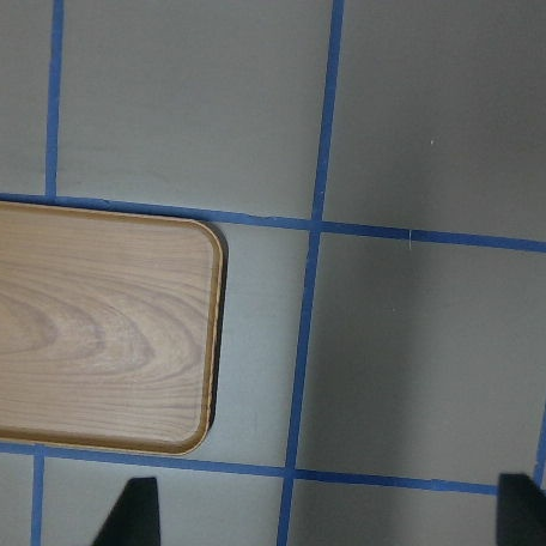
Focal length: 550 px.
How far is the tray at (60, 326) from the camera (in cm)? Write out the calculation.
Actual span ~ 22.3 cm
Opposite edges: (41, 441), (62, 208)
Span in pixels = sqrt((62 - 41)**2 + (441 - 208)**2) = 234 px
Distance = focal length * actual span / span in pixels = 550 * 22.3 / 234 = 52.4 cm
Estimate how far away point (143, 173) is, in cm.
50.1
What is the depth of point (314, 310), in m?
0.517
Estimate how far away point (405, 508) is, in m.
0.543
